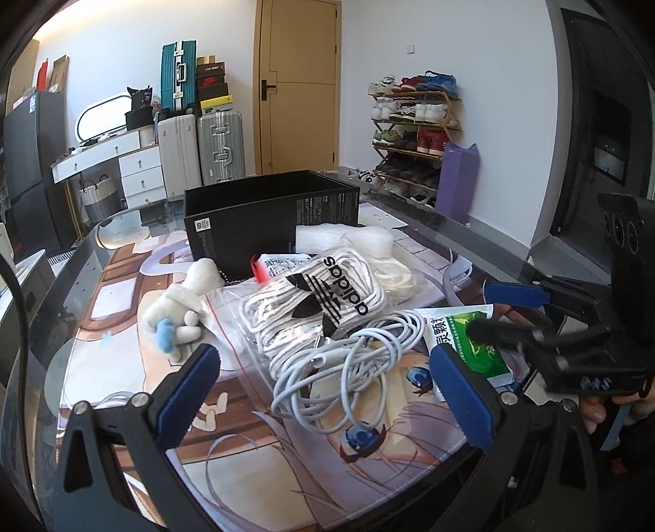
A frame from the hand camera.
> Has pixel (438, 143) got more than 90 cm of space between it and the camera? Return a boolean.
true
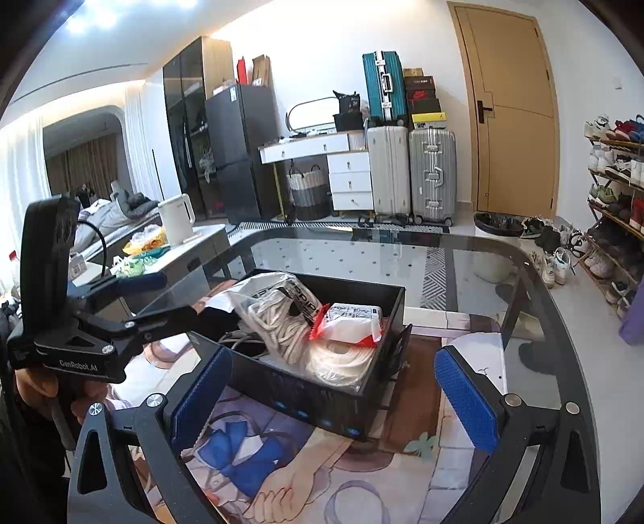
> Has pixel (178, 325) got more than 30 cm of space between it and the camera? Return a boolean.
false
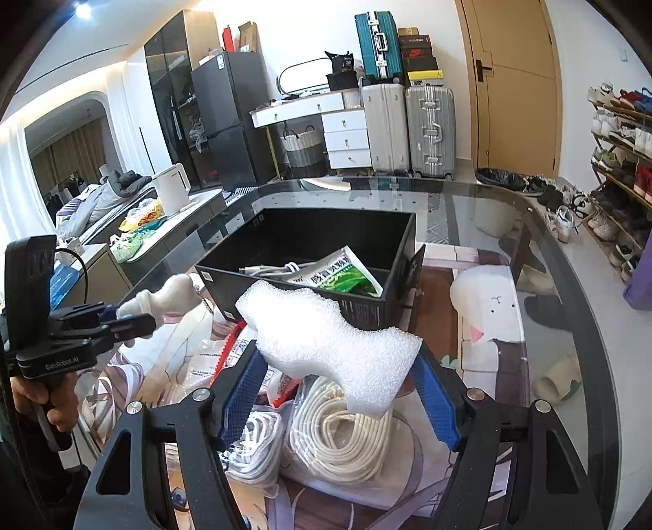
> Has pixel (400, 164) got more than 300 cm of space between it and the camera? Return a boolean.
false
